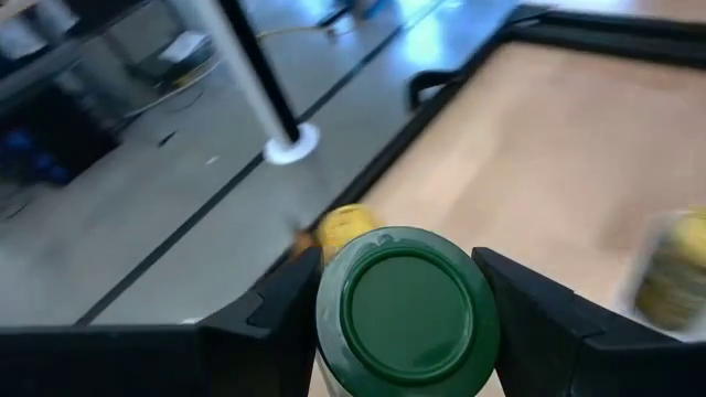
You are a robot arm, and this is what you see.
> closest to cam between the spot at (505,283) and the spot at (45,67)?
spot at (505,283)
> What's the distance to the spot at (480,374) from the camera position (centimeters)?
7.7
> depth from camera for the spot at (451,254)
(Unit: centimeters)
8.9
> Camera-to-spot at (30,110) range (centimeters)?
196.1
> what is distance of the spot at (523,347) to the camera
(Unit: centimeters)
7.7
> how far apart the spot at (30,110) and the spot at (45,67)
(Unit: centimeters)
33.5
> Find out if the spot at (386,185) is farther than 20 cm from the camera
yes
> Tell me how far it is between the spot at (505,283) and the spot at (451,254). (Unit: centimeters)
1.4
